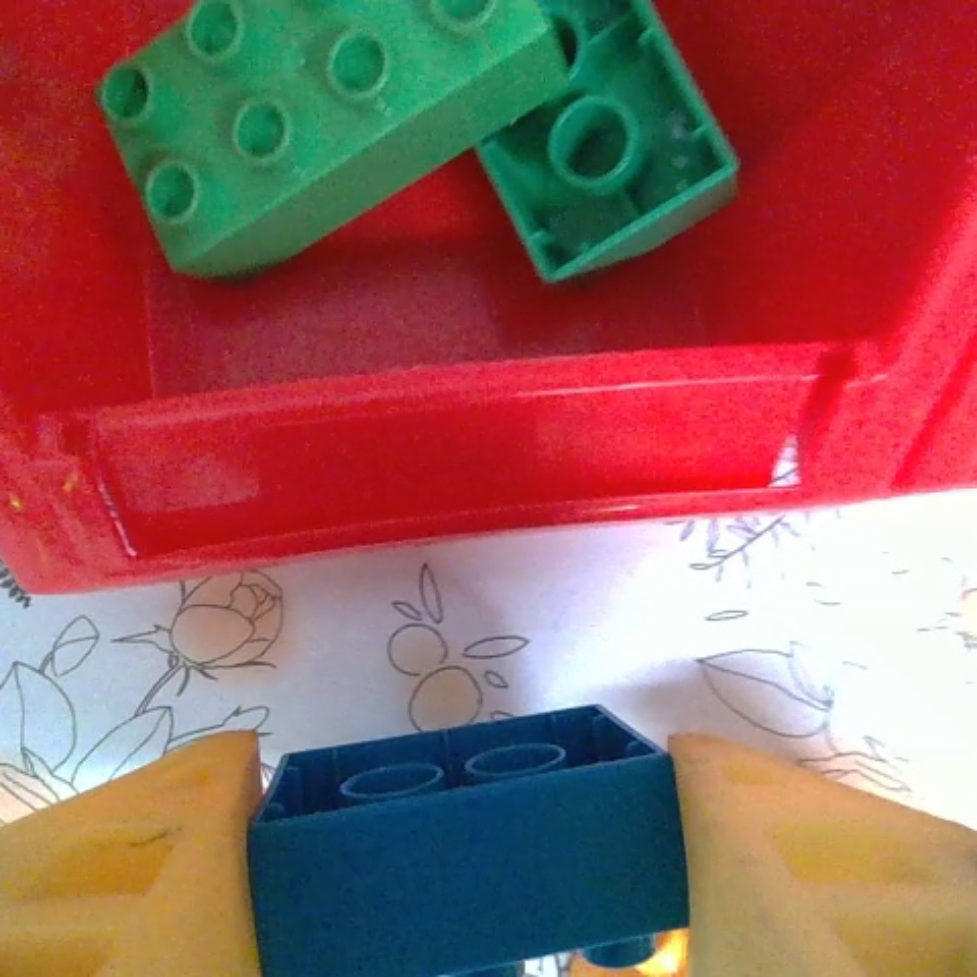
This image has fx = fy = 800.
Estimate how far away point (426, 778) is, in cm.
9.5
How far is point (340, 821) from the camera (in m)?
0.077
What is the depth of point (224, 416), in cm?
9.0
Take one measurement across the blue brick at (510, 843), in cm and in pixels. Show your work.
Physical span ≈ 3.7 cm
Endpoints: (249, 866), (681, 829)
Span in pixels = sqrt((681 - 249)^2 + (866 - 829)^2) = 434 px
